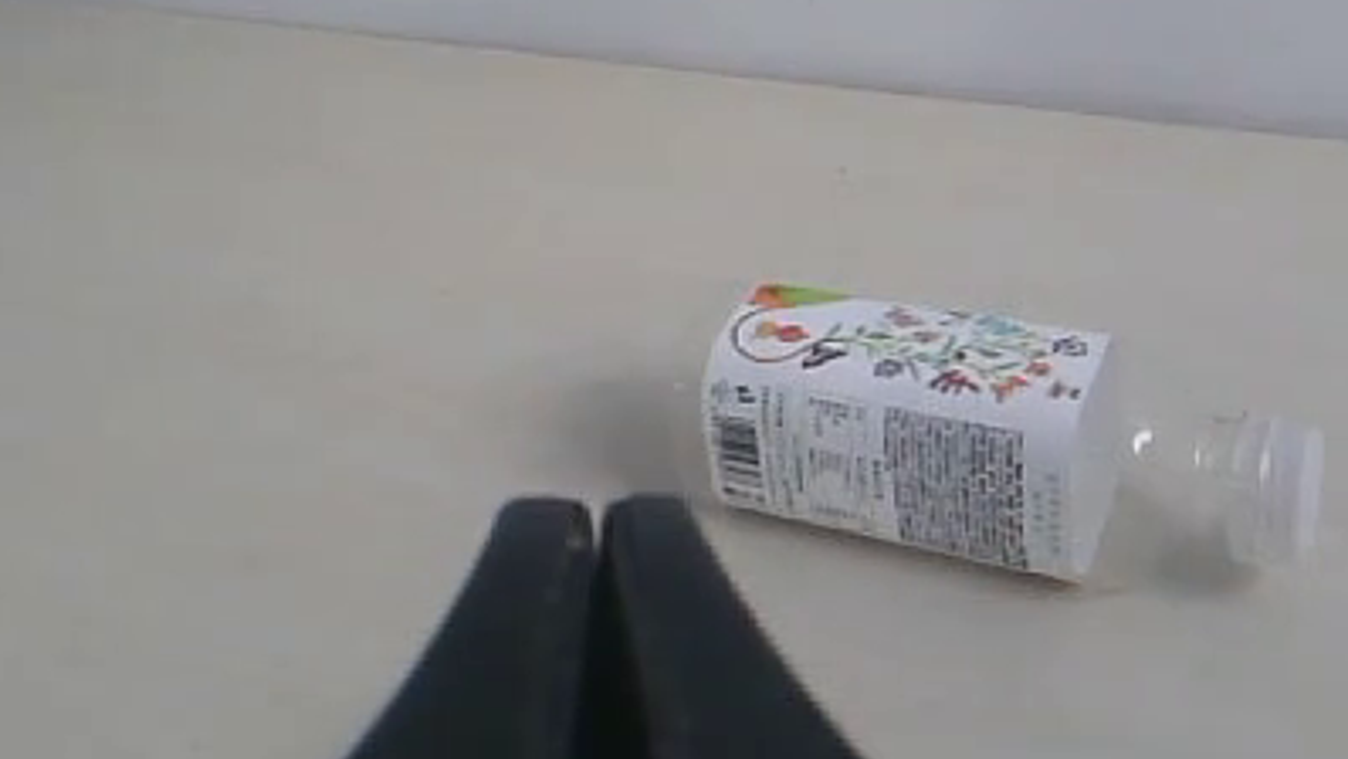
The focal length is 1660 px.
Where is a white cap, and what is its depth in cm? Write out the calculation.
Pixel: (1275, 506)
Edge pixels: (1263, 563), (1289, 420)
Size in pixels = sqrt((1289 - 1263)^2 + (563 - 420)^2) = 145 px
Actual size: about 3.9 cm
Depth = focal length * actual size / size in pixels = 1660 * 3.9 / 145 = 44.6 cm
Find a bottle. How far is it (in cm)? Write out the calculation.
Pixel: (980, 438)
Edge pixels: (706, 381), (1320, 504)
Size in pixels = sqrt((1320 - 706)^2 + (504 - 381)^2) = 626 px
Actual size: about 17.1 cm
Depth = focal length * actual size / size in pixels = 1660 * 17.1 / 626 = 45.3 cm
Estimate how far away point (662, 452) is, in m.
0.57
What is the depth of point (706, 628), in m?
0.10
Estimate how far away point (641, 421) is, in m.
0.58
